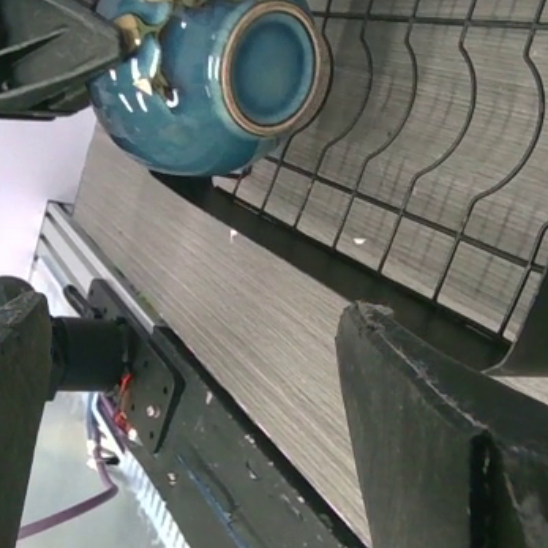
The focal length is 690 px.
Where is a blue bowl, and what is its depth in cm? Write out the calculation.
Location: (212, 92)
Endpoints: (129, 50), (326, 62)
Size in the image = sqrt((326 - 129)^2 + (62 - 50)^2) = 197 px
Physical size: about 9.3 cm
Depth = focal length * physical size / size in the image = 690 * 9.3 / 197 = 32.6 cm
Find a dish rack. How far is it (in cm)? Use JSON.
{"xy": [528, 33], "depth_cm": 29.9}
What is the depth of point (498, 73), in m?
0.313
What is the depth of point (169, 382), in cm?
52.2
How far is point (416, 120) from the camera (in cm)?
35.3
